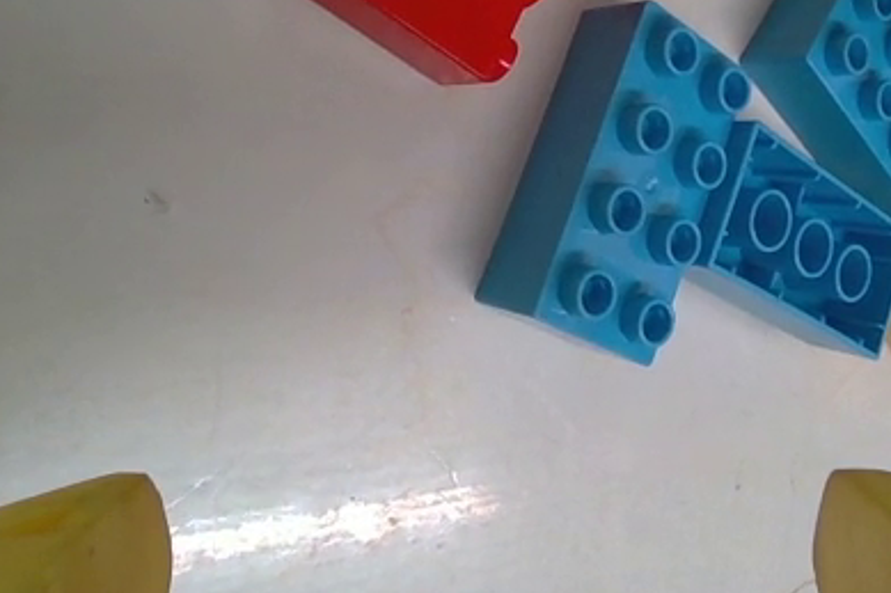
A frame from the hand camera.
- If the blue brick seen at column 598, row 241 were moved halfway toward the light blue lego seen at column 837, row 58, would it then be right of the light blue lego seen at column 837, row 58 in the camera's view?
= no
- To tow the blue brick seen at column 598, row 241 over to the light blue lego seen at column 837, row 58, which way should the robot drag it, left or right?
= right
- A graduated filter darkens the photo progressively toward its top edge. Which of the blue brick seen at column 598, row 241 or the light blue lego seen at column 837, row 58 gets darkened more?
= the light blue lego
